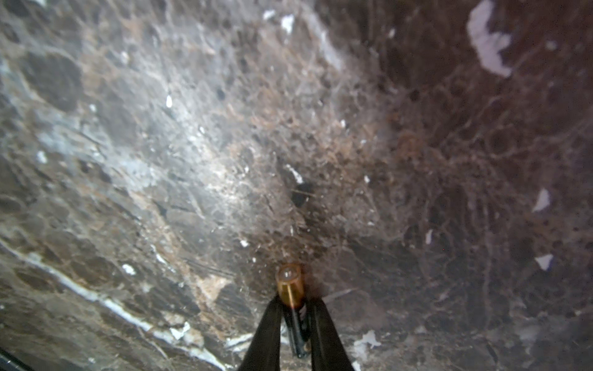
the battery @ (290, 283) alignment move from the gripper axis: Left: 1mm, up: 19mm
